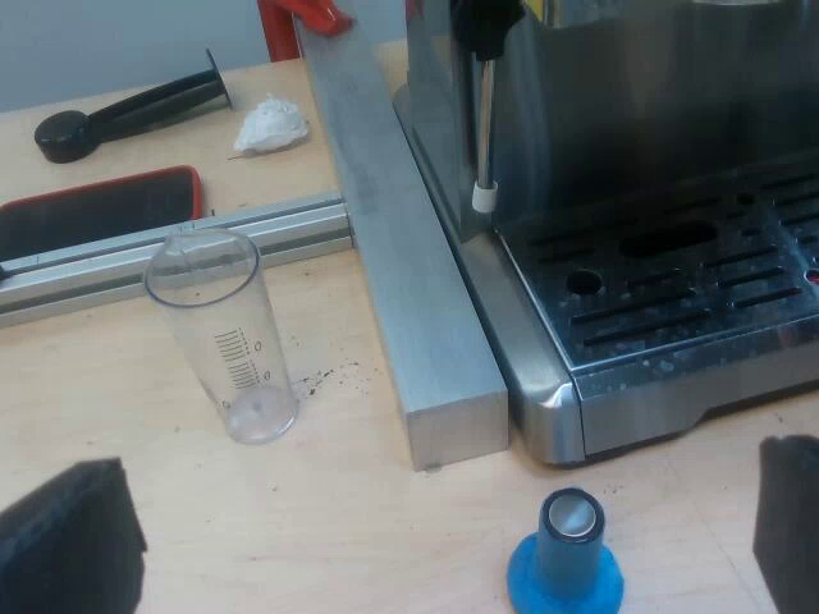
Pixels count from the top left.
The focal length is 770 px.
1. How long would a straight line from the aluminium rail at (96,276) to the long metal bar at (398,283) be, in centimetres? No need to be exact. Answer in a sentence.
Taking depth into account, the aluminium rail at (96,276) and the long metal bar at (398,283) are 21 centimetres apart.
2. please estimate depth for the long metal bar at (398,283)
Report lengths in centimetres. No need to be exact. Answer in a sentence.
Along the camera's viewing axis, the long metal bar at (398,283) is 43 centimetres out.
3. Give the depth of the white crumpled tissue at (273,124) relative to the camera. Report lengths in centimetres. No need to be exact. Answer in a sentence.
From the viewpoint of this photo, the white crumpled tissue at (273,124) is 60 centimetres away.
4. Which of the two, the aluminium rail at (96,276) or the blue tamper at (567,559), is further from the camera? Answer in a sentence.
Checking the aluminium rail at (96,276) against the blue tamper at (567,559), the farther from the camera turns out to be the aluminium rail.
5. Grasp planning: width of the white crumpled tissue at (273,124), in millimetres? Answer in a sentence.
To fit around the white crumpled tissue at (273,124), the fingers should spread 51 millimetres.
